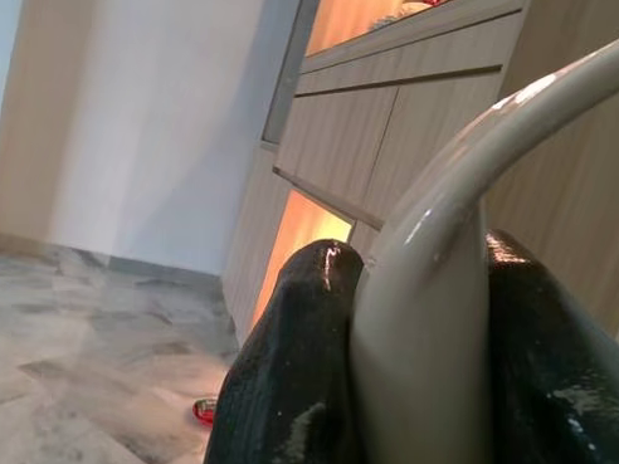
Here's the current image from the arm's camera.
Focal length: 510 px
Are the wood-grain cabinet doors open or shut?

Shut

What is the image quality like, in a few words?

Soft and slightly grainy

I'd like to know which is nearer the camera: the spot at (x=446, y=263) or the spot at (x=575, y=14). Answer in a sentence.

Between the spot at (x=446, y=263) and the spot at (x=575, y=14), the one that comes first in depth is the spot at (x=446, y=263).

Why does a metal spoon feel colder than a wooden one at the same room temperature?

Metal conducts heat away from your hand faster than wood does.

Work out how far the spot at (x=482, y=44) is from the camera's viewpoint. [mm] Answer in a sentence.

Judging by eye, the spot at (x=482, y=44) is 885 millimetres from the camera.

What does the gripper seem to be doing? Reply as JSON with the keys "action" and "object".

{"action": "gripping", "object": "glossy off-white curved piece"}

